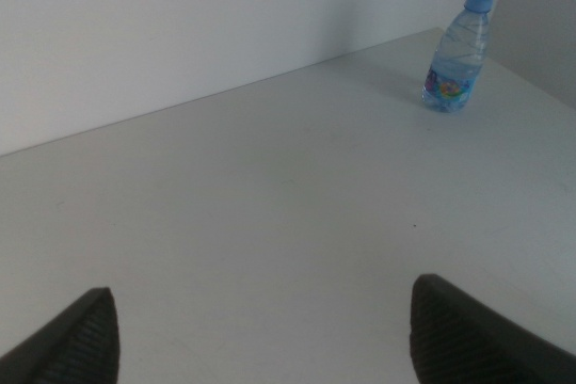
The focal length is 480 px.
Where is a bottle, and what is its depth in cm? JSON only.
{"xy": [461, 49], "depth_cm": 63.6}
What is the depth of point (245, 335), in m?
0.455
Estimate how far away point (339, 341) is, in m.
0.452
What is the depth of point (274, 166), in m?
0.620
